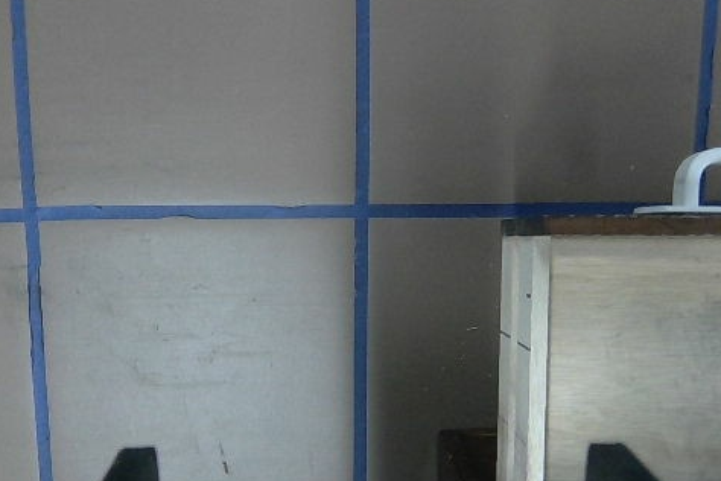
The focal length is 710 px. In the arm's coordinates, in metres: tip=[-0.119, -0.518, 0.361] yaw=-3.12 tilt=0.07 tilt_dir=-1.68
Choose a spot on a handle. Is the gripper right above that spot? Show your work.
Handle: pixel (689, 175)
Spot straight below the gripper: (344, 267)
Gap right in the picture ≈ 0.171 m
Gap up in the picture ≈ 0.060 m
Picture right, in the arm's axes = (cos(yaw), sin(yaw)) = (cos(-3.12), sin(-3.12)) = (-1.000, -0.022)
Picture up, in the arm's axes = (-sin(yaw), cos(yaw)) = (0.022, -1.000)
Move = gap right * picture right + gap up * picture up = 0.171 * (-1.000, -0.022) + 0.060 * (0.022, -1.000) = (-0.170, -0.064) m
Target = tip + move = (-0.119, -0.518) + (-0.170, -0.064) = (-0.289, -0.582) m
Length of the move = sqrt((-0.170)^2 + (-0.064)^2) = 0.182 m
Lined up (within 0.02 m)? 0.182 >= 0.02, so no
